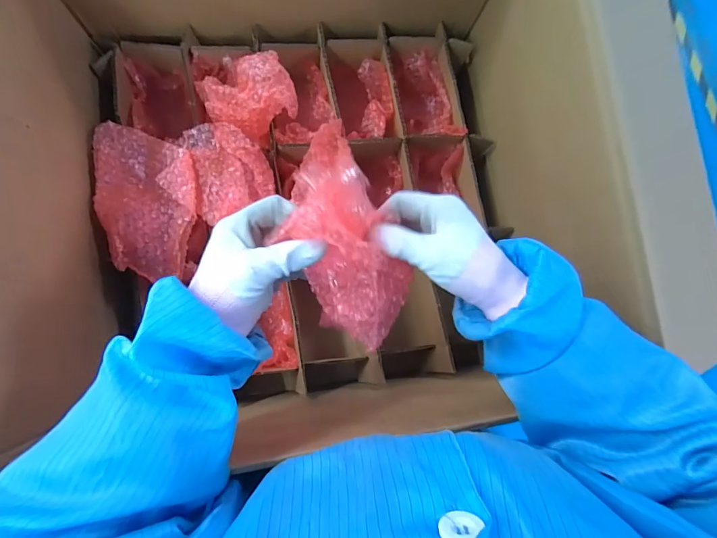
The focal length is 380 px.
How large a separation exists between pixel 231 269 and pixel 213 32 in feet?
1.444

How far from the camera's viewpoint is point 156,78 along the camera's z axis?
0.534 metres

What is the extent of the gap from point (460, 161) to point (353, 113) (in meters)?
0.181

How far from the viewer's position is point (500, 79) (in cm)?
51.7

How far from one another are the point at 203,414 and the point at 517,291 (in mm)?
227

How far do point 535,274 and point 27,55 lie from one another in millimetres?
526

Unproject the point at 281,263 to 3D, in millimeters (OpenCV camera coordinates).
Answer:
(-51, -3, 250)

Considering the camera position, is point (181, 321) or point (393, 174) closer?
point (181, 321)

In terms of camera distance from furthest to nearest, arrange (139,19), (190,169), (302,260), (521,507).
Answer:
(139,19) > (190,169) > (302,260) > (521,507)

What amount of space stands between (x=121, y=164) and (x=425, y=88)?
441mm

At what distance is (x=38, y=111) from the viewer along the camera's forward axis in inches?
15.38

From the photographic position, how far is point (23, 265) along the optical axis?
1.134 ft

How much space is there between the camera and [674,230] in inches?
20.97

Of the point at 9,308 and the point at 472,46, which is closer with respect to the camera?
the point at 9,308

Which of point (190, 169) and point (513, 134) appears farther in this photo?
point (513, 134)

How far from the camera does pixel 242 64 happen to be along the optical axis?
433 mm

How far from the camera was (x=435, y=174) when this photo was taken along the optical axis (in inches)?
22.24

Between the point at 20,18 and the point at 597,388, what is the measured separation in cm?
61.3

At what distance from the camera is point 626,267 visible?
1.160ft

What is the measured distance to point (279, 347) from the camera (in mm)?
508

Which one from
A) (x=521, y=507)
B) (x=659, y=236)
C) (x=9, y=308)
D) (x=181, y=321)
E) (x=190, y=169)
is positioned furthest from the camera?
(x=659, y=236)

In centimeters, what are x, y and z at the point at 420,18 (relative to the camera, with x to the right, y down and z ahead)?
(9.5, -38.0, 57.1)

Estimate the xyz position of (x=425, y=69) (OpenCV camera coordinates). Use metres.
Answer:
(0.102, -0.302, 0.569)
